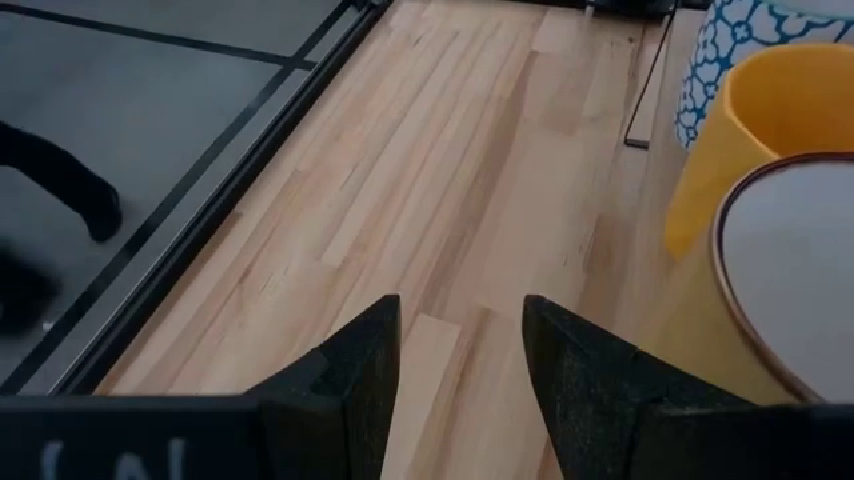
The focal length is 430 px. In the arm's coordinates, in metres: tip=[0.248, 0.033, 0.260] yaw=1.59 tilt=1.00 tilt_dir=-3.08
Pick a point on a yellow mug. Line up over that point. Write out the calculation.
Yellow mug: pixel (781, 111)
Spot straight below the gripper: below the picture
Gap right in the picture ≈ 0.157 m
Gap up in the picture ≈ 0.127 m
Picture right, in the arm's axes = (cos(yaw), sin(yaw)) = (cos(1.59), sin(1.59)) = (-0.019, 1.000)
Picture up, in the arm's axes = (-sin(yaw), cos(yaw)) = (-1.000, -0.019)
Move = gap right * picture right + gap up * picture up = 0.157 * (-0.019, 1.000) + 0.127 * (-1.000, -0.019) = (-0.130, 0.155) m
Goal = tip + move = (0.248, 0.033) + (-0.130, 0.155) = (0.118, 0.188) m
Length of the move = sqrt((-0.130)^2 + 0.155^2) = 0.202 m
Lined up to begin with (within 0.02 m)? 0.202 >= 0.02, so no
